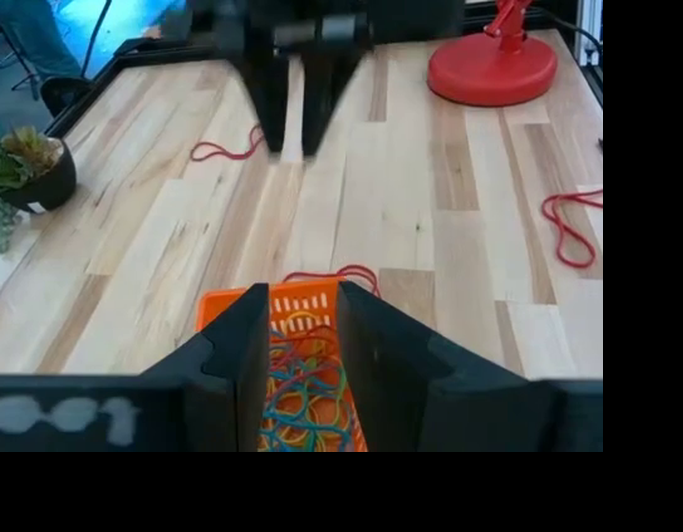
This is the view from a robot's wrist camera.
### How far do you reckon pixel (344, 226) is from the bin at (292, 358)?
Straight line: 15.0 centimeters.

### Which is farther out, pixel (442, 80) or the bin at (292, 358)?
The farther one is pixel (442, 80).

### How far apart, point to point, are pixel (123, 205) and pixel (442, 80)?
They're about 42.9 centimeters apart.

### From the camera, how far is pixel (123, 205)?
About 48.0 centimeters.

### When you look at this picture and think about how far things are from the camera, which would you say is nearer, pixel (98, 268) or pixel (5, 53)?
Pixel (98, 268) is the nearer one.

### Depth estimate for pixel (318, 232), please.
40.9 centimeters.

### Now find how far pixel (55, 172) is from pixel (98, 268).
Close to 14.4 centimeters.

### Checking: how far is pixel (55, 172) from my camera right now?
Close to 46.5 centimeters.

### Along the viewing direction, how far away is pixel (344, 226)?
Pixel (344, 226) sits about 41.0 centimeters away.

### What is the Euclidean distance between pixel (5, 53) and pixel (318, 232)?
That's roughly 430.4 centimeters.

